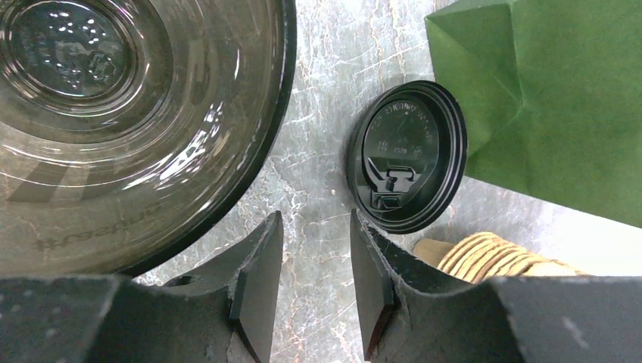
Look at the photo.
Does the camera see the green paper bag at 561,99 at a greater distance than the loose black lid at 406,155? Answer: No.
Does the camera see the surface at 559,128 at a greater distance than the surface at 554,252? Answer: No.
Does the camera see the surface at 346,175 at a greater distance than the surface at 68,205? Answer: Yes.
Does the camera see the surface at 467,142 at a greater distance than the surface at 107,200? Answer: Yes.
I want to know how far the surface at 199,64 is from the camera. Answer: About 0.139 metres.
